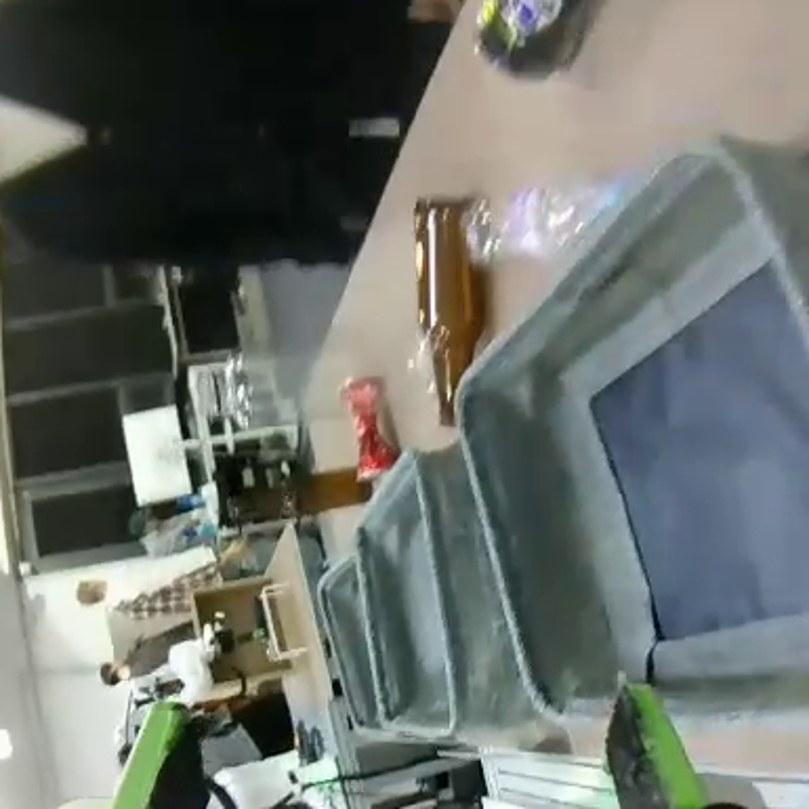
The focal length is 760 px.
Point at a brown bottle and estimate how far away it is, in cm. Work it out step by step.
Location: (450, 282)
Edges: (418, 313), (483, 309)
Size in the image = sqrt((483 - 418)**2 + (313 - 309)**2) = 65 px
Real size ~ 5.5 cm
Distance = focal length * real size / size in the image = 760 * 5.5 / 65 = 64.3 cm
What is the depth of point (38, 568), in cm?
619.0
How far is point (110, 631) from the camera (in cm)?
562.6
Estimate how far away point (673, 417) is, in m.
0.41
